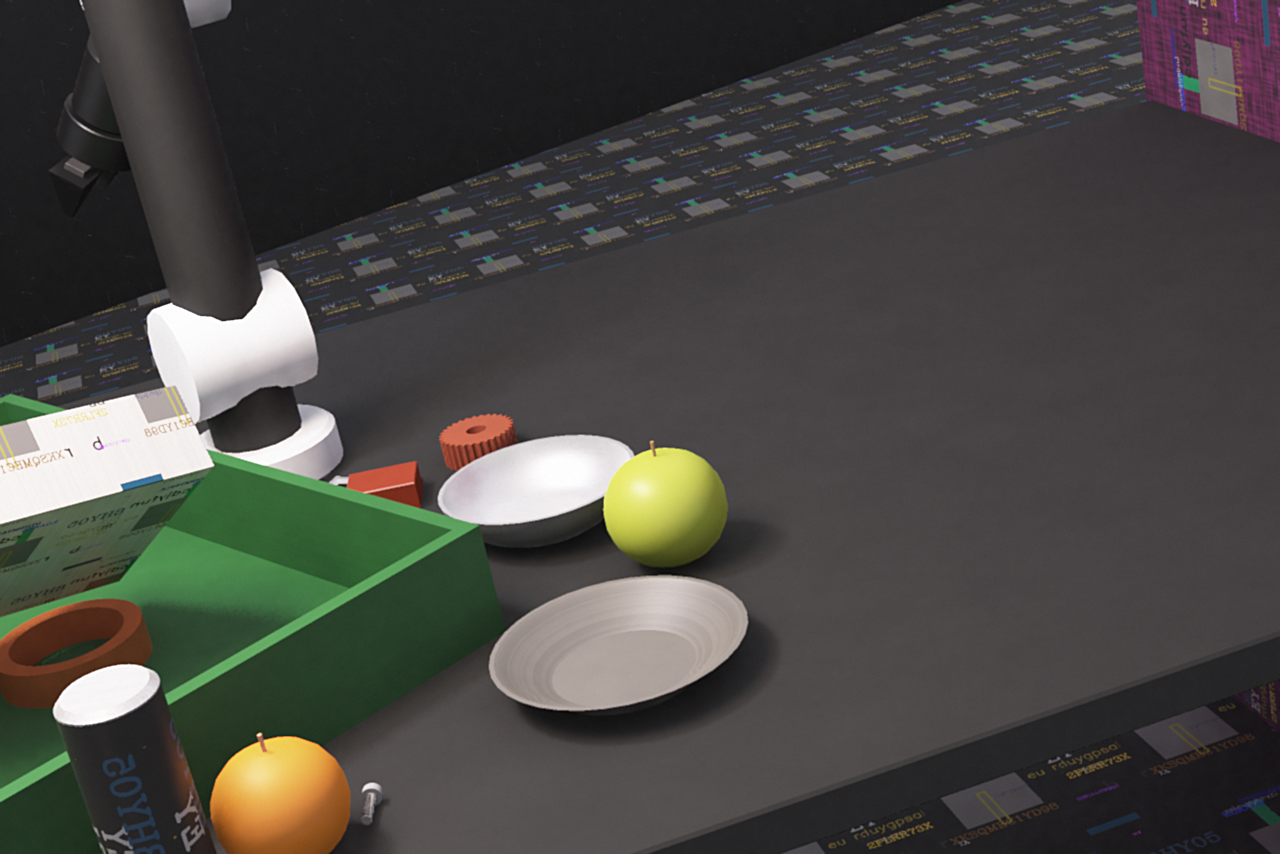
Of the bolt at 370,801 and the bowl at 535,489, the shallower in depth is the bolt.
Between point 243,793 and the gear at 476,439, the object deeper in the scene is the gear at 476,439.
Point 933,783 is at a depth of 1.05 m.
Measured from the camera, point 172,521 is 1.51 m away.
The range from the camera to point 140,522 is 1.26 m.
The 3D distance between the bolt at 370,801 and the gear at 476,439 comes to 0.46 m.
